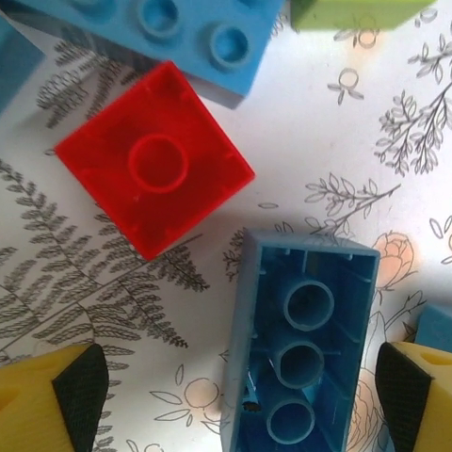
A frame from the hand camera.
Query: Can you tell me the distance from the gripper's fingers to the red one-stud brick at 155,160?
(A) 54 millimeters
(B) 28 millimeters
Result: (A)
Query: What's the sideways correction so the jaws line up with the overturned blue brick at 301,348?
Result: Right: 17 millimeters
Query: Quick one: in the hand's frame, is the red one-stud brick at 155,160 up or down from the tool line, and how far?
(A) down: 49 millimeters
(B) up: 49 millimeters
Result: (B)
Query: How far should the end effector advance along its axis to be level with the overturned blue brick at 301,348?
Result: 7 millimeters
